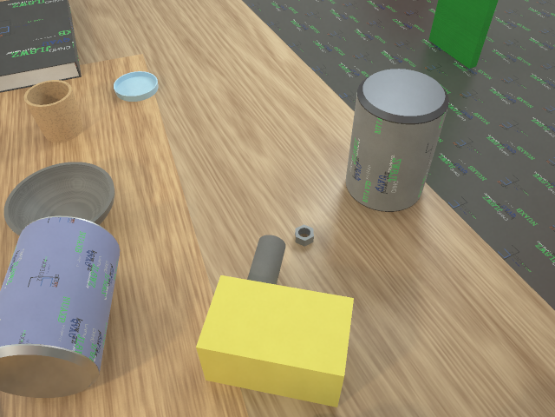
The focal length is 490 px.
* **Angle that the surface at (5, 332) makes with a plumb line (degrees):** 75
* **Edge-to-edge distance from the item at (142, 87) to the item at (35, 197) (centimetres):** 13.9
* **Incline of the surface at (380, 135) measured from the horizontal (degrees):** 90
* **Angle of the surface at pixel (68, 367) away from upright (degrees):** 0
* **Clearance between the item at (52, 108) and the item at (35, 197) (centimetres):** 6.9
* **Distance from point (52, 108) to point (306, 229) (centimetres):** 28.7
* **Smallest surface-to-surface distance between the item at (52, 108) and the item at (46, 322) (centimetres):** 17.1
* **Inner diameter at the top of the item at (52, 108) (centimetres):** 4.1
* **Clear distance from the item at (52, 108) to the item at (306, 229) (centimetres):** 27.2
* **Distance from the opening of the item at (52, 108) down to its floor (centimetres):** 4.2
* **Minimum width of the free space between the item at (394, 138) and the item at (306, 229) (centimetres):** 5.6
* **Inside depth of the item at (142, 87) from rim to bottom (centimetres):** 0.6
